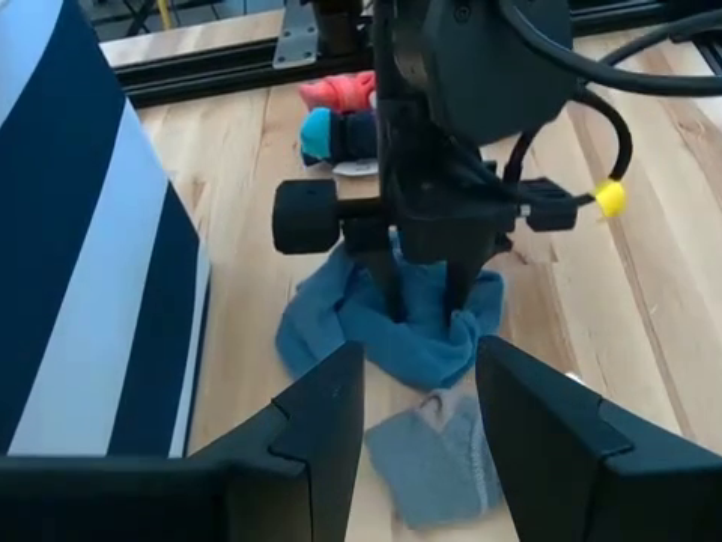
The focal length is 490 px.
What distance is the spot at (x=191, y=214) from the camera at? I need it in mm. 507 millimetres
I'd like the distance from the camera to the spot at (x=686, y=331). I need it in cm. 32.3 centimetres
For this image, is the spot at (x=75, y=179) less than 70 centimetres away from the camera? Yes
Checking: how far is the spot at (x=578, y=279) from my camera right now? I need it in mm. 367 millimetres
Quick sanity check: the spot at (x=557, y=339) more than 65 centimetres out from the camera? No
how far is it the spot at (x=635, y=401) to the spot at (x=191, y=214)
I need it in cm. 42.9 centimetres
